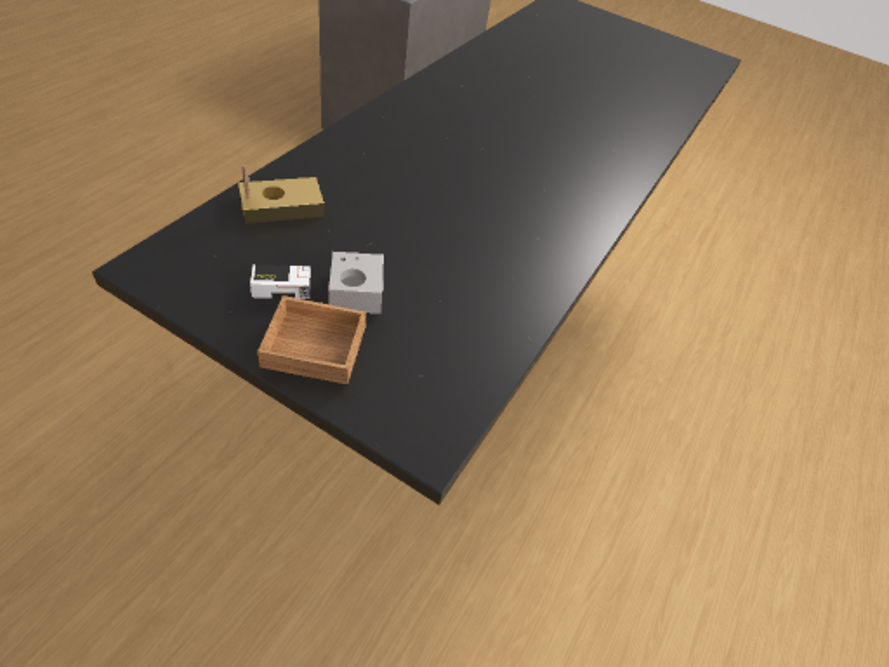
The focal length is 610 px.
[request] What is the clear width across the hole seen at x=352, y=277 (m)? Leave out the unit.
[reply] 0.037
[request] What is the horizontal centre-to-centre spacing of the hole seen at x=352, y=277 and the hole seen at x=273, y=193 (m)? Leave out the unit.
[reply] 0.243
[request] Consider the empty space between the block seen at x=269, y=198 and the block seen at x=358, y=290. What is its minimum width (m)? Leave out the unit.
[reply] 0.133
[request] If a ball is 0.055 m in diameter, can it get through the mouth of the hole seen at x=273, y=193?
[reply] no
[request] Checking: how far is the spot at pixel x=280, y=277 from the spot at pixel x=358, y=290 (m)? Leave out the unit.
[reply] 0.117
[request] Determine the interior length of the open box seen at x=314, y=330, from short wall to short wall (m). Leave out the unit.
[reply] 0.106
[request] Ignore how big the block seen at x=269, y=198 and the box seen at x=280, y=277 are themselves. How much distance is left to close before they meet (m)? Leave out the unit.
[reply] 0.126
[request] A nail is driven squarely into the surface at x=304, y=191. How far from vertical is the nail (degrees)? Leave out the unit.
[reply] 0
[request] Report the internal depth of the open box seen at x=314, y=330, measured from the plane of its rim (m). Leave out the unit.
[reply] 0.028
